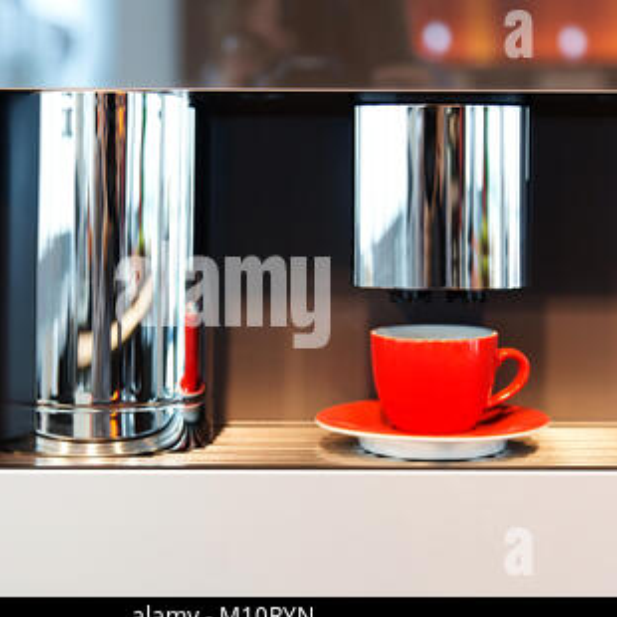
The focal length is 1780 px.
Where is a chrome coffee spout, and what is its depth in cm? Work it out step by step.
Position in the image: (440, 196)
Opposite edges: (432, 289), (448, 104)
Size in the image = √((448 - 432)² + (289 - 104)²) = 186 px
Physical size ≈ 10.7 cm
Distance from the camera = focal length · physical size / size in the image = 1780 · 10.7 / 186 = 102.4 cm
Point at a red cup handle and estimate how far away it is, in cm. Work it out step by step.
Position in the image: (518, 375)
Opposite edges: (502, 403), (520, 353)
Size in the image = √((520 - 502)² + (403 - 353)²) = 53 px
Physical size ≈ 3.2 cm
Distance from the camera = focal length · physical size / size in the image = 1780 · 3.2 / 53 = 107.5 cm
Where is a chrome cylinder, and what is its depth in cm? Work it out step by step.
Position in the image: (114, 271)
Opposite edges: (114, 450), (118, 96)
Size in the image = √((118 - 114)² + (450 - 96)²) = 354 px
Physical size ≈ 20.4 cm
Distance from the camera = focal length · physical size / size in the image = 1780 · 20.4 / 354 = 102.6 cm
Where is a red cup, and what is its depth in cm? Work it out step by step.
Position in the image: (440, 375)
Opposite edges: (375, 375), (528, 375)
Size in the image = 528 - 375 = 153 px
Physical size ≈ 8.9 cm
Distance from the camera = focal length · physical size / size in the image = 1780 · 8.9 / 153 = 103.5 cm
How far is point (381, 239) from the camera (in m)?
1.034
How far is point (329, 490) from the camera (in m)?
0.981
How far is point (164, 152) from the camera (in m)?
1.029
